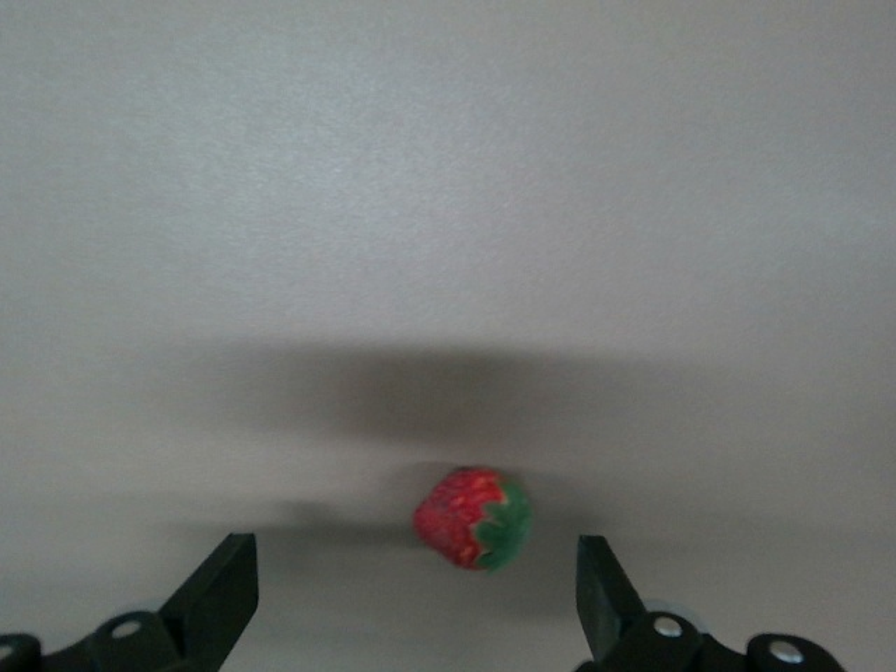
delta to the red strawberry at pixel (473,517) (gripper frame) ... Right 1.7 centimeters; up 0.5 centimeters; forward 1.1 centimeters.
